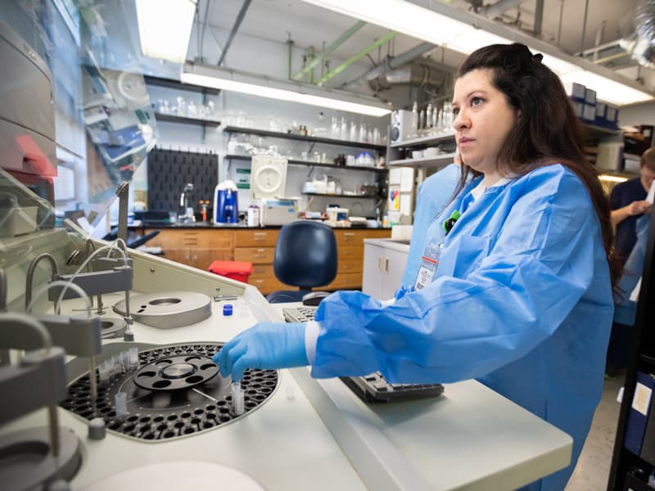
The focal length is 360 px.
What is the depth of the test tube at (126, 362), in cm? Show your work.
Opposite edges: (126, 351), (126, 371)
Actual span: about 3.5 cm
Span in pixels = 371 - 351 = 20 px
Depth = focal length * actual span / span in pixels = 360 * 3.5 / 20 = 63.0 cm
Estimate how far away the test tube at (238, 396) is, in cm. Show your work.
Opposite edges: (236, 381), (239, 415)
Actual span: about 5.0 cm
Span in pixels = sqrt((239 - 236)^2 + (415 - 381)^2) = 34 px
Depth = focal length * actual span / span in pixels = 360 * 5.0 / 34 = 52.9 cm
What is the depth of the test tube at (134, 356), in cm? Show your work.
Opposite edges: (133, 347), (134, 368)
Actual span: about 3.7 cm
Span in pixels = sqrt((134 - 133)^2 + (368 - 347)^2) = 21 px
Depth = focal length * actual span / span in pixels = 360 * 3.7 / 21 = 63.4 cm
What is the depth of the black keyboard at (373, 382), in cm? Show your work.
Opposite edges: (284, 307), (430, 398)
Actual span: about 27.2 cm
Span in pixels = sqrt((430 - 284)^2 + (398 - 307)^2) = 172 px
Depth = focal length * actual span / span in pixels = 360 * 27.2 / 172 = 56.9 cm
